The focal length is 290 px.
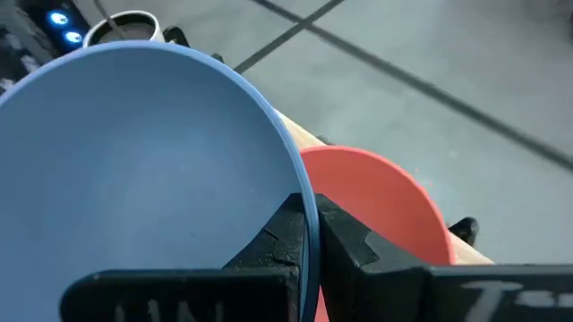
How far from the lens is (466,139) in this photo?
146.4 centimetres

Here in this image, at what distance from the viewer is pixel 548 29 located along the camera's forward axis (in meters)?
1.800

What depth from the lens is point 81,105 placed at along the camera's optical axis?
0.121 meters

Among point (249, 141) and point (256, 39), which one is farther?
point (256, 39)

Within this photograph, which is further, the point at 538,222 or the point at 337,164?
the point at 538,222

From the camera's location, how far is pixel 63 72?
11.2 centimetres

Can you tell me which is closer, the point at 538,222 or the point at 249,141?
the point at 249,141

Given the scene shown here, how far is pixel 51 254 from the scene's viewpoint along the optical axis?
12.7 cm

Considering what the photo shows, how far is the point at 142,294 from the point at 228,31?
2316mm

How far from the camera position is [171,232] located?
13.8 centimetres

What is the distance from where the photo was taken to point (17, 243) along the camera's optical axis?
0.121 m

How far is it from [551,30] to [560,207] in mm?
1233

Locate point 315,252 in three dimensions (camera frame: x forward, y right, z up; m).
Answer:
(0.085, 0.009, -0.027)

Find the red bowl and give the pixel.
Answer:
(380, 191)

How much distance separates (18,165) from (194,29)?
2.335 meters

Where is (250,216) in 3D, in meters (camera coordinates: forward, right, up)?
(0.129, -0.015, -0.024)

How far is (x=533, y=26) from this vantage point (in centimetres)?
182.2
